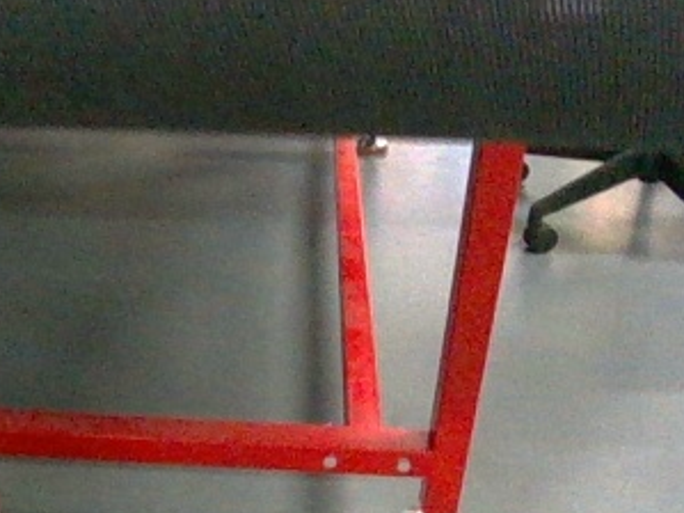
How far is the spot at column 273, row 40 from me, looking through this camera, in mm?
193 millimetres.
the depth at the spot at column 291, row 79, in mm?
201 millimetres.
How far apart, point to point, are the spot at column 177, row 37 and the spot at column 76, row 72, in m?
0.025 metres.
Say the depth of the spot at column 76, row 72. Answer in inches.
7.8 inches.
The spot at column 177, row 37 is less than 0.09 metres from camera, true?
No.
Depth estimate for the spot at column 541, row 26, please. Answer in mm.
192 millimetres.
